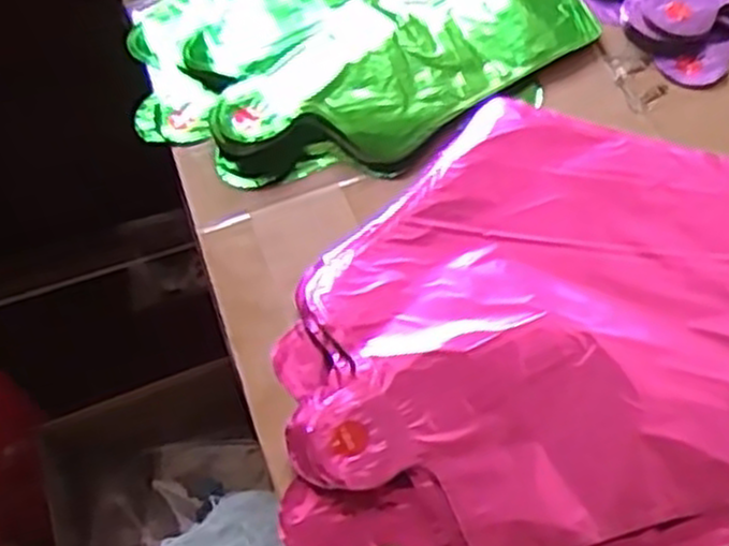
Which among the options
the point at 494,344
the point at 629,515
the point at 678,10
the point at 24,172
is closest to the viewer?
the point at 629,515

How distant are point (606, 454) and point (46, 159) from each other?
1.151m

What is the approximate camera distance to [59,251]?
1392 millimetres

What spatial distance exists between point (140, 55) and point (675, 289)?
34.1cm

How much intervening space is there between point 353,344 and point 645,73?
24.1 centimetres

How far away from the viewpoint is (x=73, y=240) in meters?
1.390

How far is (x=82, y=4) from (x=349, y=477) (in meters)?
0.941

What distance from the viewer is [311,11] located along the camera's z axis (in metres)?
0.511

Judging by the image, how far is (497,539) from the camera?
0.327 metres

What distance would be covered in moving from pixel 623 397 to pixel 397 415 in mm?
96

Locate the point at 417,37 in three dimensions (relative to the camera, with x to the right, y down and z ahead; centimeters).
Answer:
(3.1, -14.0, 48.2)

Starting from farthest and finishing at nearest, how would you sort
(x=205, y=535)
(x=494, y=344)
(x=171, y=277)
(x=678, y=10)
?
(x=171, y=277), (x=205, y=535), (x=678, y=10), (x=494, y=344)

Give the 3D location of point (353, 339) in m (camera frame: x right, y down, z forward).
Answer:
(-0.004, 0.029, 0.373)

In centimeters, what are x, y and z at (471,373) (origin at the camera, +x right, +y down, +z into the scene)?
(4.7, 4.4, 36.2)

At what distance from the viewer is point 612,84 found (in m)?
0.457

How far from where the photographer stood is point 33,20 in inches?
43.19

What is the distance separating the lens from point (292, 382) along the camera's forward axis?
0.381 m

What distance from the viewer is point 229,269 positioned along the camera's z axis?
42.2cm

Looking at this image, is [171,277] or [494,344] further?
[171,277]

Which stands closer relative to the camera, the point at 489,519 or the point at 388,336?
the point at 489,519

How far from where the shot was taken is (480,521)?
330 millimetres

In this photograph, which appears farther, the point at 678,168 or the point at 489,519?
the point at 678,168

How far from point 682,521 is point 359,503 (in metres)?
0.132
